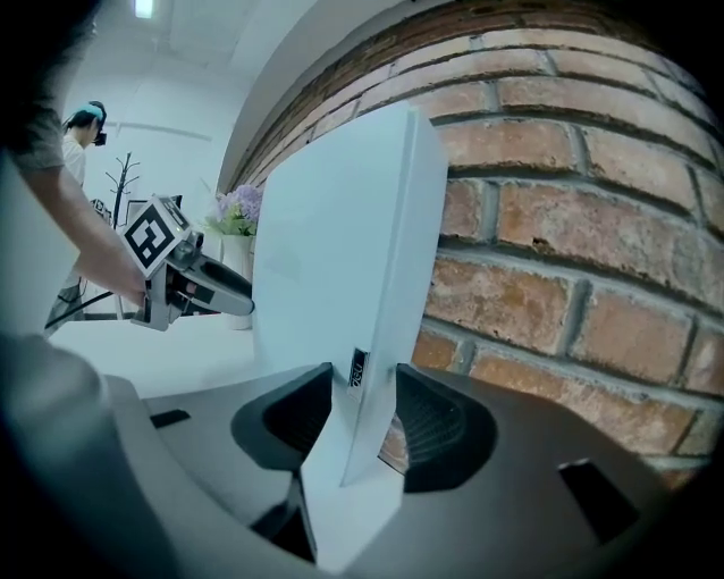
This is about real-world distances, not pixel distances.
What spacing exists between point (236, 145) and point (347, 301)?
105.7 cm

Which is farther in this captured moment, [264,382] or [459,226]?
[459,226]

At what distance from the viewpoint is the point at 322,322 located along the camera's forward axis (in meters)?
0.115

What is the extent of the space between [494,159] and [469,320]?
123 mm

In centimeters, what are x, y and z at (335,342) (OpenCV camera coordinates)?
(-1.7, 3.5, 10.9)

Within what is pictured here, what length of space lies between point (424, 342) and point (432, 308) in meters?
0.029

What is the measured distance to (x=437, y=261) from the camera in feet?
0.411

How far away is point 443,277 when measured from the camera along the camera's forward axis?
0.123 m

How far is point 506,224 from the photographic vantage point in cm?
9.0

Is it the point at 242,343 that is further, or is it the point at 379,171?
the point at 242,343

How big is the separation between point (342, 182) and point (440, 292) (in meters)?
0.107

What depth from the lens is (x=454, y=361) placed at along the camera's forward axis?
117 millimetres

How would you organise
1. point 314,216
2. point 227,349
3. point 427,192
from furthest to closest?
point 227,349 > point 314,216 > point 427,192

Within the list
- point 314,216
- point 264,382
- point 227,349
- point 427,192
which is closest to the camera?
point 264,382

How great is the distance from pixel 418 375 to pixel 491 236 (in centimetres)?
10.2

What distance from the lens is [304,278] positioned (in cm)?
12.5

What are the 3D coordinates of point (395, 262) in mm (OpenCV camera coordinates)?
(18, -14, 89)

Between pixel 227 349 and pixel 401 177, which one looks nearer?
pixel 401 177

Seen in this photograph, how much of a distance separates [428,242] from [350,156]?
0.263 feet

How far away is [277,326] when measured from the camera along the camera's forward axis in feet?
0.497

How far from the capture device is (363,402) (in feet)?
0.322

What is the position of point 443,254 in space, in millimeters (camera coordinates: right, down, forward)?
(62, -26, 122)

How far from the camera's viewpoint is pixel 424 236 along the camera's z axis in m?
0.103
